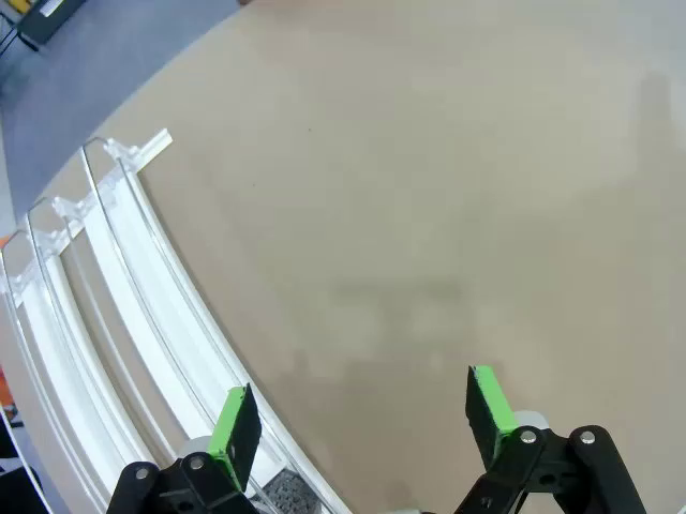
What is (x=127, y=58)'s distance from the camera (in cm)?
135.7

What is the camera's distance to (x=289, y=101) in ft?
0.899

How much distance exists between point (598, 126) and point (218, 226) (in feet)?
0.961

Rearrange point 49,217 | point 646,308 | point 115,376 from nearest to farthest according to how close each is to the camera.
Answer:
point 646,308
point 115,376
point 49,217

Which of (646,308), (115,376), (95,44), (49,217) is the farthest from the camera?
(95,44)

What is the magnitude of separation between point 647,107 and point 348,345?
0.996ft

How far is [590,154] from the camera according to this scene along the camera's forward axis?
0.234 m

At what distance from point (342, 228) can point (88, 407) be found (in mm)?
254

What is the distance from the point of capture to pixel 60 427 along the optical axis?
26.6cm

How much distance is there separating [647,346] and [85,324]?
43.4cm

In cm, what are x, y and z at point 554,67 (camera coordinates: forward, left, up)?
(24.6, -16.4, 15.2)

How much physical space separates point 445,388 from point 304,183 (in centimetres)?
16.4

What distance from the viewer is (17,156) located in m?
1.433

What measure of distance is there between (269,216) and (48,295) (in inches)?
8.82

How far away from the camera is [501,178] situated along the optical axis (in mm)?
242

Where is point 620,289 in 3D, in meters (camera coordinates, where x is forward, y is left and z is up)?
(0.220, -0.189, -0.018)

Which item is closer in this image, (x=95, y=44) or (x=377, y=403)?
(x=377, y=403)

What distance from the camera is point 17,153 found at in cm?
143.7

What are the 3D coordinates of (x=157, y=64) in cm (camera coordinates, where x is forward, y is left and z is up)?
(131.6, 75.8, 80.9)

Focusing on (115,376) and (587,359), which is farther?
(115,376)

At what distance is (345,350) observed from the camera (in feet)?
0.800

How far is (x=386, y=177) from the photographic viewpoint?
25.5 centimetres

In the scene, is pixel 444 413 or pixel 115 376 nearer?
pixel 444 413
